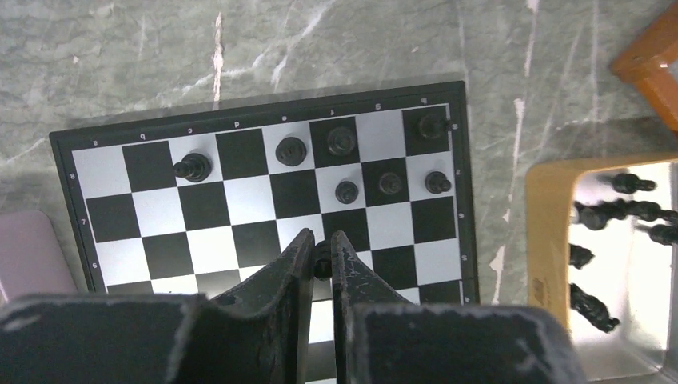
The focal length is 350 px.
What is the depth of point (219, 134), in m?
0.232
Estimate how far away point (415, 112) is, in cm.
23.6
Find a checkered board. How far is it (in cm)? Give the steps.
Location: (177, 236)
Edges: (73, 222), (470, 191)
Span in pixels = √((470 − 73)² + (222 − 191)²) = 398 px
Physical span ≈ 27.9 cm
Distance = focal length × physical span ÷ span in pixels = 350 × 27.9 ÷ 398 = 24.5 cm
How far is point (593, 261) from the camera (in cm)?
27.5
